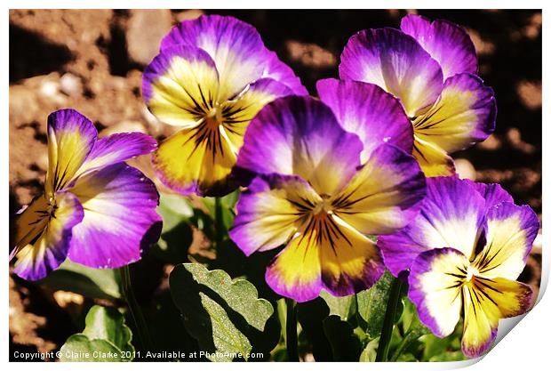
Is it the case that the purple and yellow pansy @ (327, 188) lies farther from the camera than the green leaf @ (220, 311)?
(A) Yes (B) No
B
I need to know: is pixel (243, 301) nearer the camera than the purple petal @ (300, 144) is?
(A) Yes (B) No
B
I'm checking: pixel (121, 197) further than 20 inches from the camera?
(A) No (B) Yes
A
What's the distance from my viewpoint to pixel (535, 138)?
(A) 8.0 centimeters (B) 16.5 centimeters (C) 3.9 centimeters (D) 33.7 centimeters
D
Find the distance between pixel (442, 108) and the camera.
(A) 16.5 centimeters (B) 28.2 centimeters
B
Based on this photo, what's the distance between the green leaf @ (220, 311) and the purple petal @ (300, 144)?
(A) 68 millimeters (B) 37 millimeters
A
